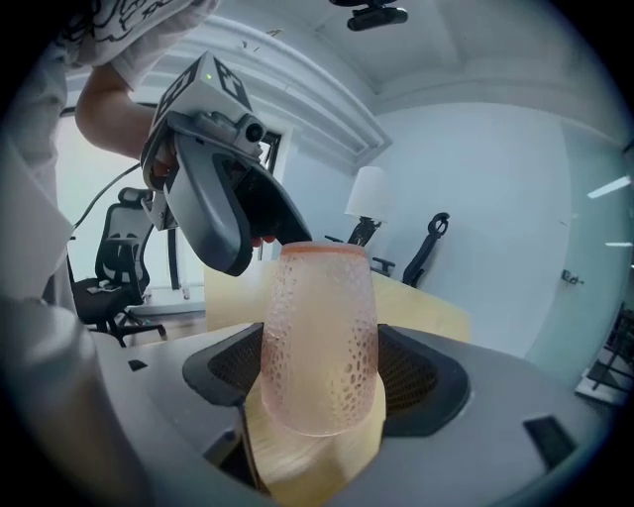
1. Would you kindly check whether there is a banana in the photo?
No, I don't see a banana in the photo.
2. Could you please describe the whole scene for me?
A textured, translucent pink cup is between the dark jaws of a gripper in the foreground, while a person holds another grey gripper above it. Behind them is a bright, white-walled room with a light wooden surface, black office chairs and a lamp with a white shade. A glass door stands on the right.
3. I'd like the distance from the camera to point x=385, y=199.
Roughly 17.9 inches.
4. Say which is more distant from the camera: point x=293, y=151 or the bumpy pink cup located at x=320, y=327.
Point x=293, y=151.
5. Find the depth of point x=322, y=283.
Roughly 2.6 inches.
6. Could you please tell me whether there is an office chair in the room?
Yes, there is.
